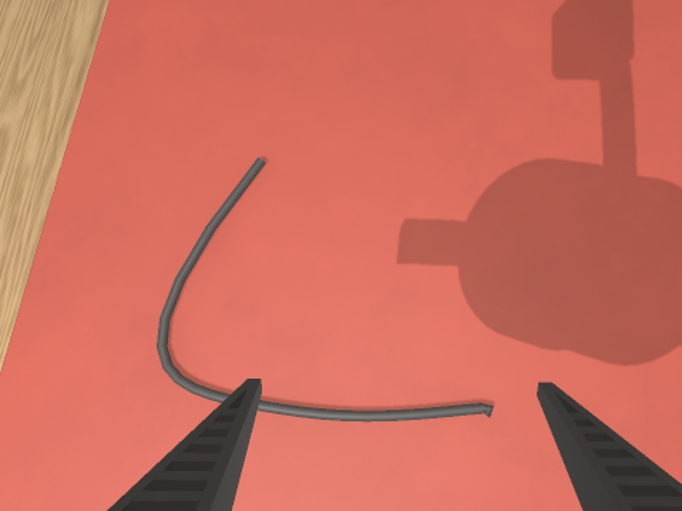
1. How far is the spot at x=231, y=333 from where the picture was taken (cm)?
30 cm
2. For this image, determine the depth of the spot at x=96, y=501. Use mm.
279 mm
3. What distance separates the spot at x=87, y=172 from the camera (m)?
0.34 m
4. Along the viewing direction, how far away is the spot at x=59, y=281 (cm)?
32 cm
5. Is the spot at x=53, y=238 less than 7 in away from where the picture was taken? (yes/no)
No
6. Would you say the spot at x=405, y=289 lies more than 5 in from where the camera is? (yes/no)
Yes
